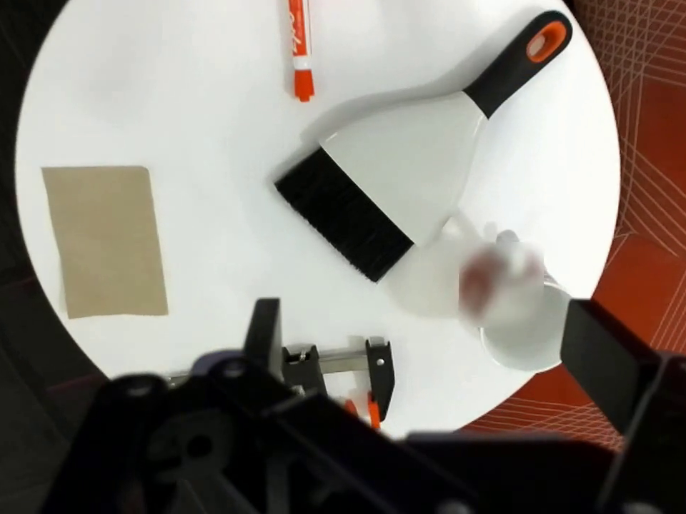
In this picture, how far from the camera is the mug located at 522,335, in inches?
Approx. 21.8 in
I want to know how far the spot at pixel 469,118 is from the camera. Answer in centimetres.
Approx. 47.7 cm
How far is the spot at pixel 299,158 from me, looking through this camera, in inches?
Approx. 20.0 in
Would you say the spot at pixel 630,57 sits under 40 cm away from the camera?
No
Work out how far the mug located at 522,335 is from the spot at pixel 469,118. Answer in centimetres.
Approx. 23.2 cm
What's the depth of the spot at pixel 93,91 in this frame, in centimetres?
Approx. 47.3 cm
